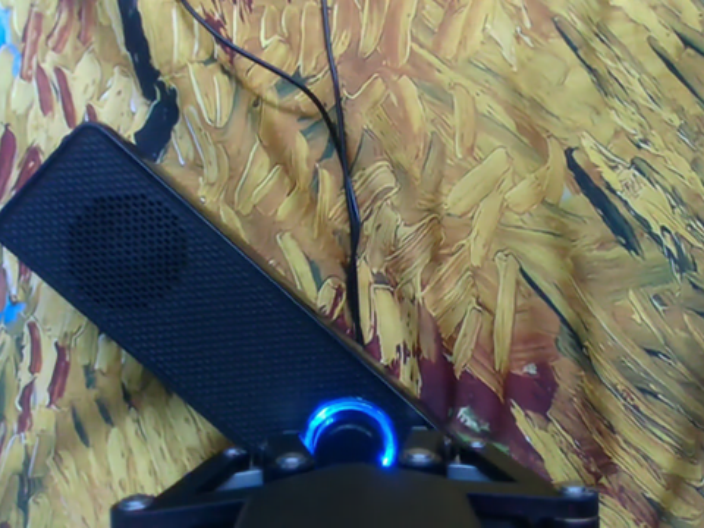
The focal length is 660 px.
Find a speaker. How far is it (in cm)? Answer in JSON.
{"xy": [101, 228], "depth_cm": 25.7}
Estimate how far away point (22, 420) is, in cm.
30.2
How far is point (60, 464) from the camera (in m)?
0.305
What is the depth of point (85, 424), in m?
0.305
